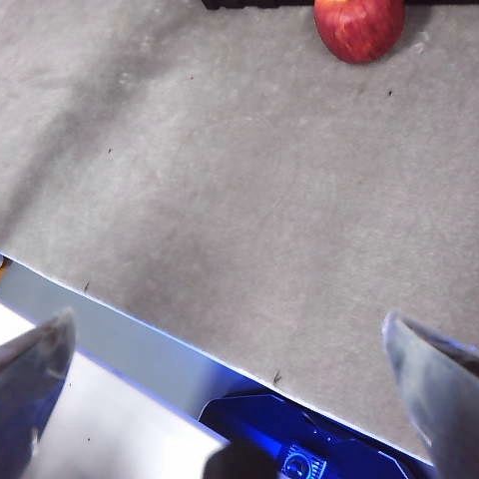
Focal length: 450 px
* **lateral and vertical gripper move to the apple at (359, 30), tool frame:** 98 mm to the right, 95 mm up
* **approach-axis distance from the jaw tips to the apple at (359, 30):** 265 mm
